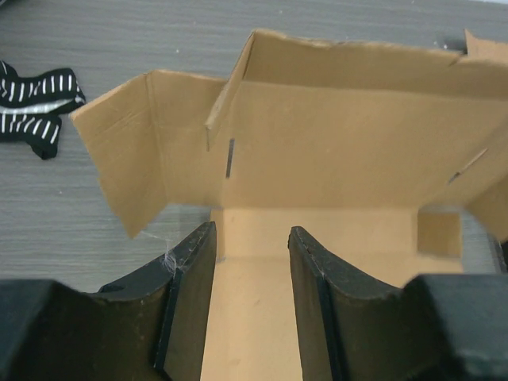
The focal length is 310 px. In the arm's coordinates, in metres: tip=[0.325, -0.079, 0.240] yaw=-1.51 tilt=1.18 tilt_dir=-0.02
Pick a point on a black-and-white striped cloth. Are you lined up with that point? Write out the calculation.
Black-and-white striped cloth: pixel (32, 102)
Where the gripper would land if lowered vertically: (216, 260)
Error right in the picture ≈ -0.220 m
Error up in the picture ≈ 0.171 m
Picture right, in the arm's axes = (cos(yaw), sin(yaw)) = (cos(-1.51), sin(-1.51)) = (0.061, -0.998)
Picture up, in the arm's axes = (-sin(yaw), cos(yaw)) = (0.998, 0.061)
Move = error right * picture right + error up * picture up = -0.220 * (0.061, -0.998) + 0.171 * (0.998, 0.061) = (0.157, 0.230) m
New position = tip + move = (0.325, -0.079) + (0.157, 0.230) = (0.482, 0.151) m
Distance to move = sqrt(0.157^2 + 0.230^2) = 0.278 m
Lined up (within 0.02 m)? 0.278 >= 0.02, so no
